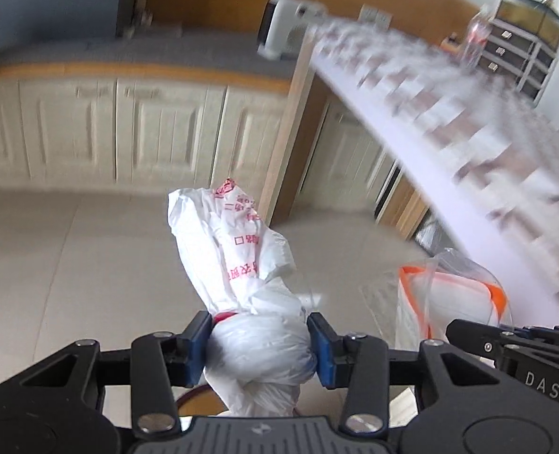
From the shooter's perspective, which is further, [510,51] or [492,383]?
[510,51]

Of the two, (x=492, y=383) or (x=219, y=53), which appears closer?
(x=492, y=383)

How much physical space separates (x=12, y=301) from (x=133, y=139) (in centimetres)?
64.3

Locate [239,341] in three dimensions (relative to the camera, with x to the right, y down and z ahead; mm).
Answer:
(-14, 41, 122)

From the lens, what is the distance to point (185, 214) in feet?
0.565

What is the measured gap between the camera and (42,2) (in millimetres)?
820

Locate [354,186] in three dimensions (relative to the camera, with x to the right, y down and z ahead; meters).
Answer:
(0.297, -0.162, 1.382)

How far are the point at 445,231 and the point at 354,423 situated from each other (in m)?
1.374

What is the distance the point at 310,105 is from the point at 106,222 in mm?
764

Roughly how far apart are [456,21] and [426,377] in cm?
204.1

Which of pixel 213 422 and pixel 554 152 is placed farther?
pixel 554 152

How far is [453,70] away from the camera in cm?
72.4

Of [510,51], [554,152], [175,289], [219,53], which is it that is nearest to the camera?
[554,152]

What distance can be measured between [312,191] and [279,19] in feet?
2.153

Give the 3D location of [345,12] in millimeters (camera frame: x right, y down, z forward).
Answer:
(318, -1000, 1416)

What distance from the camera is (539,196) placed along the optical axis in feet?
0.763

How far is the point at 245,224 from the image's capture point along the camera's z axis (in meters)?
0.167

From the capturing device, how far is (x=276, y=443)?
0.179ft

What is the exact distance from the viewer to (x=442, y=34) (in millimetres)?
1539

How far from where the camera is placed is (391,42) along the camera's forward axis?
2.294 ft

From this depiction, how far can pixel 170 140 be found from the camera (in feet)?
3.649

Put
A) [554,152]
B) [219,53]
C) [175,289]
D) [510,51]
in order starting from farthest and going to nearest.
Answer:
[510,51] > [219,53] > [175,289] > [554,152]

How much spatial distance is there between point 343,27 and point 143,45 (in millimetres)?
706
